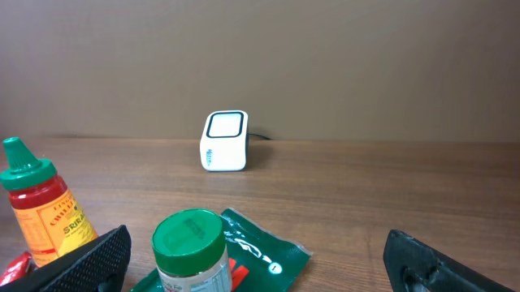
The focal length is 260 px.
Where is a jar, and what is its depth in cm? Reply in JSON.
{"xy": [188, 240], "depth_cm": 23.1}
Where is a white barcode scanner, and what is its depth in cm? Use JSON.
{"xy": [224, 134], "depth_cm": 52.4}
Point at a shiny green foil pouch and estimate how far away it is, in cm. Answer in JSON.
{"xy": [268, 259], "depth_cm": 30.1}
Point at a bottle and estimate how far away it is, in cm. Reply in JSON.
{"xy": [57, 227], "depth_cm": 25.6}
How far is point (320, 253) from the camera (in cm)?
32.3
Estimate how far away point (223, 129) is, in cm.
53.5
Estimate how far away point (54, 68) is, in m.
0.677
